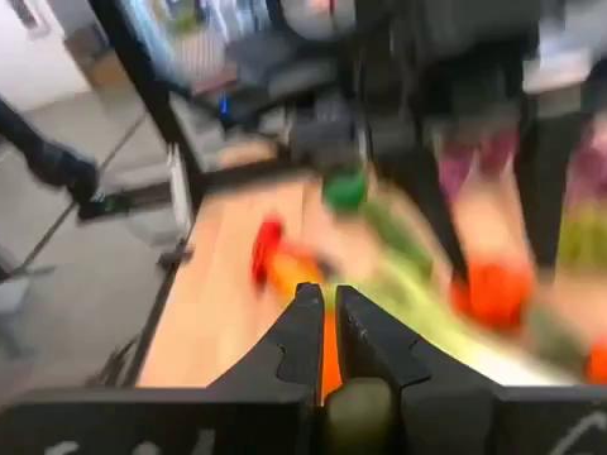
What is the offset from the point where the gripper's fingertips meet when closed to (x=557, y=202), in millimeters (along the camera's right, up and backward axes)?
(114, 31, -89)

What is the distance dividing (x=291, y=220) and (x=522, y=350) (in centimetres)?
36.7

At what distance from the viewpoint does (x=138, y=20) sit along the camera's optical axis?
599 mm

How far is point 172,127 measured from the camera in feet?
2.260

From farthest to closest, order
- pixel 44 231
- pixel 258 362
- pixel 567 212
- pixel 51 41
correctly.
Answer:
1. pixel 51 41
2. pixel 44 231
3. pixel 567 212
4. pixel 258 362

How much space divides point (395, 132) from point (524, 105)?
0.211 ft

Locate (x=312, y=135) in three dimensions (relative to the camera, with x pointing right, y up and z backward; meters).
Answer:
(0.005, 0.046, -0.209)

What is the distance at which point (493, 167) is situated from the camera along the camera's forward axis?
1.977ft

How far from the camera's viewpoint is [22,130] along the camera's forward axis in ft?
2.476

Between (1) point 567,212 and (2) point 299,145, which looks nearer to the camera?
(2) point 299,145

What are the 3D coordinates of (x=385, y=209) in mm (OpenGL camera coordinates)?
(109, 25, -558)

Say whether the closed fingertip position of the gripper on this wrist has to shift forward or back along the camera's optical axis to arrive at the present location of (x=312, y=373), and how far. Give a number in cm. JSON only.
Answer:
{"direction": "back", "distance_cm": 4.6}

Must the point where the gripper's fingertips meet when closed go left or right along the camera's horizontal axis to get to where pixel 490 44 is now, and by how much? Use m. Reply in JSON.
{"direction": "right", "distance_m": 0.078}

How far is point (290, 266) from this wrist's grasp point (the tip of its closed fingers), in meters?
0.435

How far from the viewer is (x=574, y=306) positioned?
1.376 feet

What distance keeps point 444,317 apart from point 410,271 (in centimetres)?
6.4

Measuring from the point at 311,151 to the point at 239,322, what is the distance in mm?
357

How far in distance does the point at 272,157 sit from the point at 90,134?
366.2 cm

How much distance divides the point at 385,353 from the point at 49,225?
116.56 inches

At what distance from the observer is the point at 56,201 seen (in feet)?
9.196

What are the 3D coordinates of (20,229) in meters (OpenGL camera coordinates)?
(-1.829, -0.013, -2.591)

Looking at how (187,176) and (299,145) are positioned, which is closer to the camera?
(299,145)

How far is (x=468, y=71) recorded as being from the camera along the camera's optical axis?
19.8 cm

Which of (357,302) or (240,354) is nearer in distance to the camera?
(357,302)

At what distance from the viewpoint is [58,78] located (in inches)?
180.73

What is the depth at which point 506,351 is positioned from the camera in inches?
15.77

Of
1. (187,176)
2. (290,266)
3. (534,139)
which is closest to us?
(534,139)
